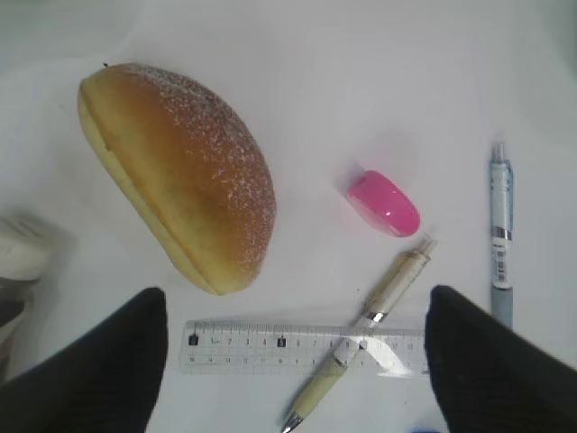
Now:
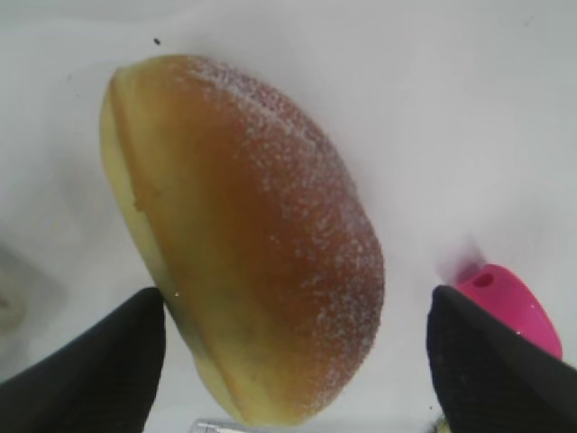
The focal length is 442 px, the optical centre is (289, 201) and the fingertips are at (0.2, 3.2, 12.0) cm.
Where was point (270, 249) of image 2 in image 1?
[188, 158]
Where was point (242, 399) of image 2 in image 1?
[199, 264]
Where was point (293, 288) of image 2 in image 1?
[208, 179]
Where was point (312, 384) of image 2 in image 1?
[239, 244]
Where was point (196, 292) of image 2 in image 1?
[152, 192]
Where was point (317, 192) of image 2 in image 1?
[208, 121]
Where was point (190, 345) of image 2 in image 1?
[160, 238]
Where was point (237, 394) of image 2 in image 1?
[196, 261]
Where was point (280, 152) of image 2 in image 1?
[182, 103]
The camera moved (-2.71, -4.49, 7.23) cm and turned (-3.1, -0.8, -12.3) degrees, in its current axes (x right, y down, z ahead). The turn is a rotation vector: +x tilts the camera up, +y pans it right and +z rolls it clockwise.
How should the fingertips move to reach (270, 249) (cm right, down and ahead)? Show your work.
Same point in image 1: (188, 158)
Lens distortion: small
Corrected for the turn = (188, 158) rotated by (3.1, 0.8, 12.3) degrees = (208, 114)
Parallax in y = 114 - 249 = -135 px
Pixels from centre = 114 - 201 = -87 px
Depth = (focal length * move down - pixels from centre * move ahead) / parallax = (442 * (-4.49) - (-87) * 7.23) / (-135) = (-1984.58 - (-629.01)) / (-135) = -1355.57 / (-135) = 10.0 cm
Right of the camera = (x - centre x) * depth / focal length = (270 - 289) * 10.0 / 442 = -0.4 cm
Down from the camera = (y - centre y) * depth / focal length = (249 - 201) * 10.0 / 442 = 1.1 cm
Offset = (right, down, depth) - fingertips = (-0.4, 1.1, 10.0) - (0.2, 3.2, 12.0) = (-0.6, -2.1, -2.0) cm
Between the fingers? no
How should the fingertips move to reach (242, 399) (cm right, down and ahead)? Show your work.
Same point in image 1: (199, 264)
Lens distortion: small
Corrected for the turn = (199, 264) rotated by (3.1, 0.8, 12.3) degrees = (197, 220)
Parallax in y = 220 - 399 = -179 px
Pixels from centre = 220 - 201 = 19 px
Depth = (focal length * move down - pixels from centre * move ahead) / parallax = (442 * (-4.49) - 19 * 7.23) / (-179) = (-1984.58 - 137.37) / (-179) = -2121.95 / (-179) = 11.9 cm
Right of the camera = (x - centre x) * depth / focal length = (242 - 289) * 11.9 / 442 = -1.3 cm
Down from the camera = (y - centre y) * depth / focal length = (399 - 201) * 11.9 / 442 = 5.3 cm
Offset = (right, down, depth) - fingertips = (-1.3, 5.3, 11.9) - (0.2, 3.2, 12.0) = (-1.5, 2.1, -0.1) cm
Between the fingers? no
